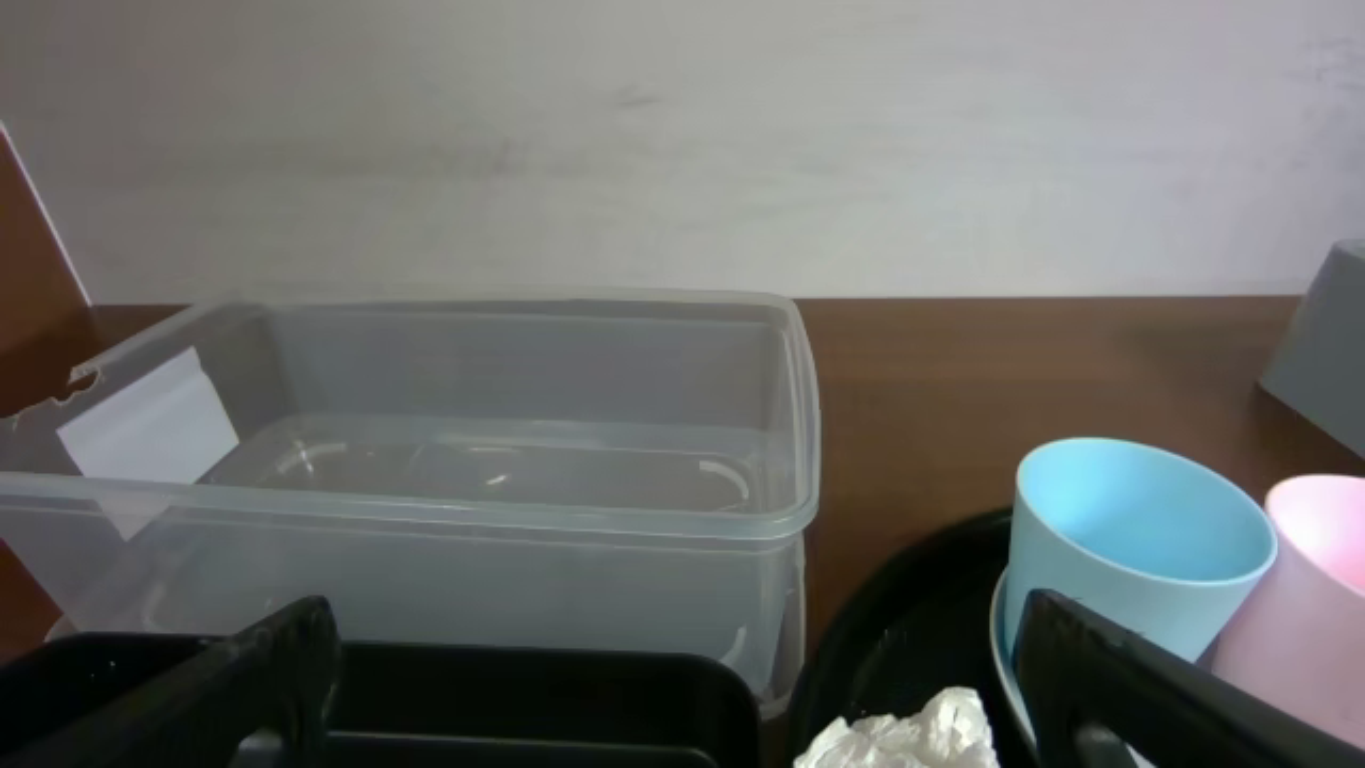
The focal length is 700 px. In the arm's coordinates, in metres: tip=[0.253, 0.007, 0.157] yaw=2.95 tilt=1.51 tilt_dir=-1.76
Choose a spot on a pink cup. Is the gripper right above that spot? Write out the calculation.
Pink cup: at (1291, 643)
Going straight down, the gripper lands: below the image
Gap right in the image ≈ 0.198 m
Gap up in the image ≈ 0.088 m
Image right, in the arm's axes = (cos(yaw), sin(yaw)) = (cos(2.95), sin(2.95)) = (-0.982, 0.190)
Image up, in the arm's axes = (-sin(yaw), cos(yaw)) = (-0.190, -0.982)
Move = gap right × image right + gap up × image up = 0.198 × (-0.982, 0.190) + 0.088 × (-0.190, -0.982) = (-0.211, -0.049) m
Target = tip + move = (0.253, 0.007) + (-0.211, -0.049) = (0.042, -0.042) m
Distance to move = √((-0.211)² + (-0.049)²) = 0.217 m
Lined up (within 0.02 m)? 0.217 ≥ 0.02, so no
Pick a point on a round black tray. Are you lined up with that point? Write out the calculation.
Round black tray: at (907, 638)
Going straight down, the gripper lands: below the image
Gap right in the image ≈ 0.095 m
Gap up in the image ≈ 0.140 m
Image right, in the arm's axes = (cos(yaw), sin(yaw)) = (cos(2.95), sin(2.95)) = (-0.982, 0.190)
Image up, in the arm's axes = (-sin(yaw), cos(yaw)) = (-0.190, -0.982)
Move = gap right × image right + gap up × image up = 0.095 × (-0.982, 0.190) + 0.140 × (-0.190, -0.982) = (-0.120, -0.119) m
Target = tip + move = (0.253, 0.007) + (-0.120, -0.119) = (0.133, -0.112) m
Distance to move = √((-0.120)² + (-0.119)²) = 0.169 m
Lined up (within 0.02 m)? 0.169 ≥ 0.02, so no
